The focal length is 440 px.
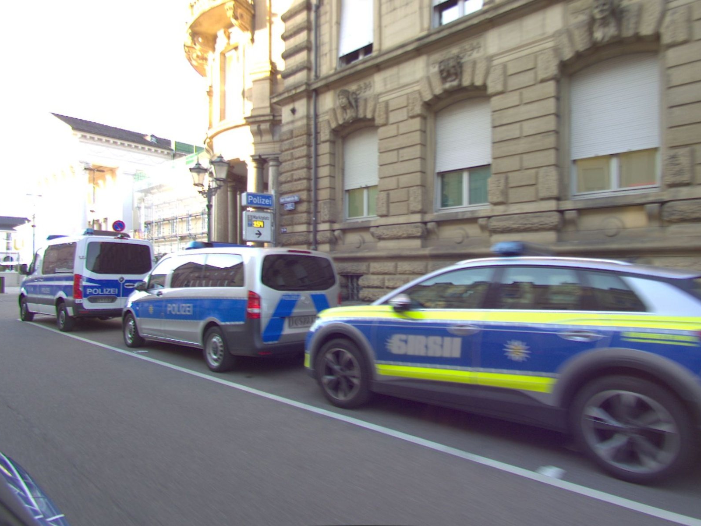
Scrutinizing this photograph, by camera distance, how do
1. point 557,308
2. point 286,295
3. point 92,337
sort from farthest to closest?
point 92,337
point 286,295
point 557,308

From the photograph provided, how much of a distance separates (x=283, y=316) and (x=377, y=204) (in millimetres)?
6983

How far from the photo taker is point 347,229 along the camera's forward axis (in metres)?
13.7

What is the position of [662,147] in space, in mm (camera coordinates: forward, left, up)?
(8443, -6184, 2239)

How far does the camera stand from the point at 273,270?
624 centimetres

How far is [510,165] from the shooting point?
32.8 ft

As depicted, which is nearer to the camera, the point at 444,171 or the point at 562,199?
the point at 562,199

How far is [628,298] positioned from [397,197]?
30.5ft

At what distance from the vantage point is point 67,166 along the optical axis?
199ft

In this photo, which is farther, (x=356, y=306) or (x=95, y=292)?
(x=95, y=292)

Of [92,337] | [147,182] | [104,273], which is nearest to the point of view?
[92,337]

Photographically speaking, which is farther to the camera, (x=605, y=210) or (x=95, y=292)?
(x=95, y=292)

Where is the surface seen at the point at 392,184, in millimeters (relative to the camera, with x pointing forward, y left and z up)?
(12331, -1203, 2169)

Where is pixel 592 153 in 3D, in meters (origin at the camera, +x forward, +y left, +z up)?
(9.32, -5.27, 2.32)

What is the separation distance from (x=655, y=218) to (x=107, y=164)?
2584 inches

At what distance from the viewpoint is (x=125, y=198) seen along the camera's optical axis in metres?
61.6

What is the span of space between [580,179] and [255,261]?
756 centimetres

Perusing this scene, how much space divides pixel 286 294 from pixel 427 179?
686cm

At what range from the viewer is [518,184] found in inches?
388

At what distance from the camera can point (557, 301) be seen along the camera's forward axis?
3457mm

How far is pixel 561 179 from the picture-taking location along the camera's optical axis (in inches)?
368

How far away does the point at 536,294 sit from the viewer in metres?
3.57

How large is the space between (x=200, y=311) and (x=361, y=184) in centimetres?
806
